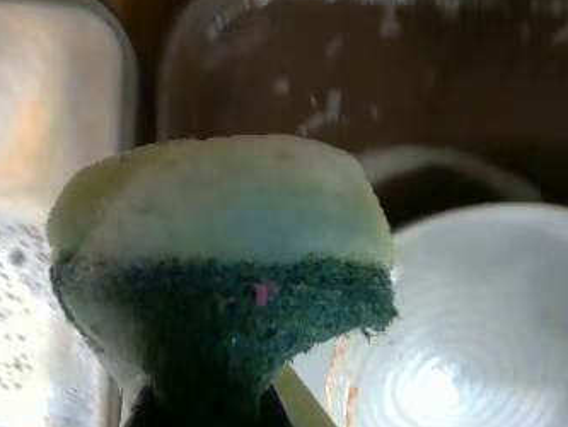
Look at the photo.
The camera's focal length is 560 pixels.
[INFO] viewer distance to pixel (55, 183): 20 cm
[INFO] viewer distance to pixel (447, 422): 27 cm
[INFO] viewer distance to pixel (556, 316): 26 cm
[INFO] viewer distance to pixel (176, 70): 20 cm
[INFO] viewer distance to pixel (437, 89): 22 cm
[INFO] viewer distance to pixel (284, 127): 21 cm
